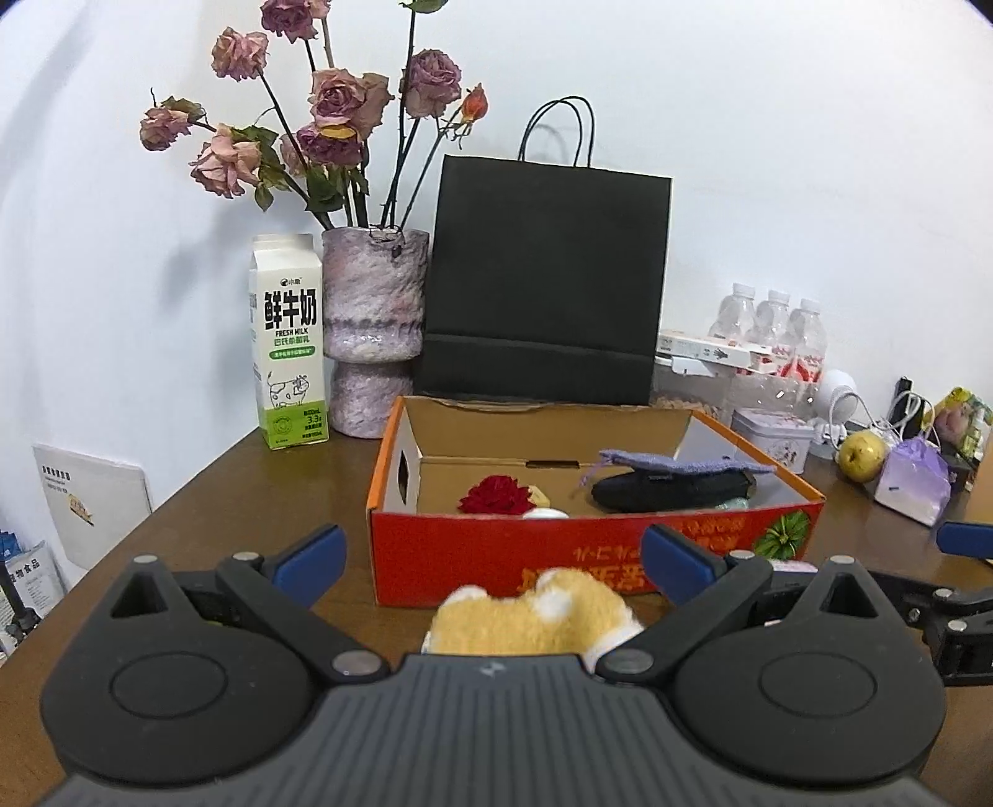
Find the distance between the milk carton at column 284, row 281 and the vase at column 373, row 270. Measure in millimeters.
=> 95 mm
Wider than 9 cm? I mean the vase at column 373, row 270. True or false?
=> True
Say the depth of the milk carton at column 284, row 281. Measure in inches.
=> 16.9 in
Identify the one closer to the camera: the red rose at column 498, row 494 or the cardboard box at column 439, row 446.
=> The red rose
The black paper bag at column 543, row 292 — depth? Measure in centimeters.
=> 47.9 cm
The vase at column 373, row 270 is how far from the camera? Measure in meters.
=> 0.458 m
